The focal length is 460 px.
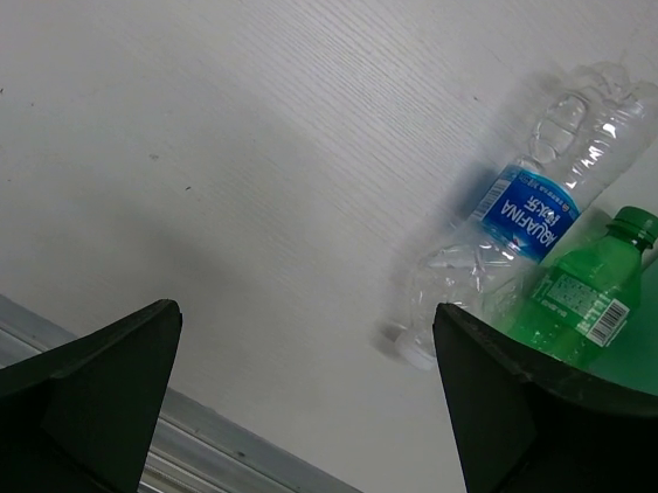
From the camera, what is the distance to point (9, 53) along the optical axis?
0.878 feet

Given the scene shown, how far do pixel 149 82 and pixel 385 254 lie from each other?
0.193m

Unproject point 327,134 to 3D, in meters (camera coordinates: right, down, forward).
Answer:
(-0.001, -0.074, 0.308)

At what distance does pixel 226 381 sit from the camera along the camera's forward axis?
337 mm

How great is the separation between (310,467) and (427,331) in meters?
0.149

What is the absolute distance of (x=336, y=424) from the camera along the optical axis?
1.181 feet

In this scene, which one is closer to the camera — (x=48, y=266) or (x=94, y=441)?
(x=94, y=441)

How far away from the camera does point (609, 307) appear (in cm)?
30.6

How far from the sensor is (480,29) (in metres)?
0.308

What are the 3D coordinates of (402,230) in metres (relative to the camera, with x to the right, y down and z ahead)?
(0.053, -0.011, 0.332)

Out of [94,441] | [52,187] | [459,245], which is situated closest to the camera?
[94,441]

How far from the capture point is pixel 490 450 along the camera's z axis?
0.100m

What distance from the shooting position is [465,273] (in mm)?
346

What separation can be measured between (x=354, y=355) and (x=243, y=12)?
247 mm

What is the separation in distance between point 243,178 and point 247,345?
121 millimetres

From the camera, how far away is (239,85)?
292mm

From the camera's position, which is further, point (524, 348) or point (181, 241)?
point (181, 241)

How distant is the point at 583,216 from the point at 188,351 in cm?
31.3

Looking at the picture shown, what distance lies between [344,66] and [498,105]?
0.366ft

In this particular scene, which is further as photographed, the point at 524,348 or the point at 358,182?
the point at 358,182

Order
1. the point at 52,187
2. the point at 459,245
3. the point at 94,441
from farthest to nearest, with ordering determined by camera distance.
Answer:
the point at 459,245 > the point at 52,187 > the point at 94,441

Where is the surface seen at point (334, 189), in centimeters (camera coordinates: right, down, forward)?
(0.4, -3.9, 31.7)

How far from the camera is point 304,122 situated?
0.304m
